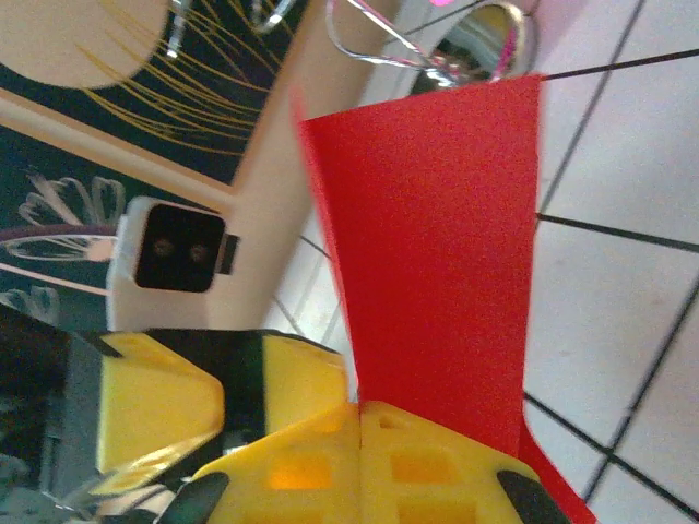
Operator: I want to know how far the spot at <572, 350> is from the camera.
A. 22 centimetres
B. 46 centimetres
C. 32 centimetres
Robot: A
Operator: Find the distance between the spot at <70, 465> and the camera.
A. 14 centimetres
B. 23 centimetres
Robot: A
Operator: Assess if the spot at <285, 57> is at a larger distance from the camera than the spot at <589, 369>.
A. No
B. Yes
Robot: B
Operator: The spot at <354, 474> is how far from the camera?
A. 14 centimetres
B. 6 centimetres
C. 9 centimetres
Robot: B
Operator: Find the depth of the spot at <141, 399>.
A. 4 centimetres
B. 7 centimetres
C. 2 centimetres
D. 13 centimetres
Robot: D
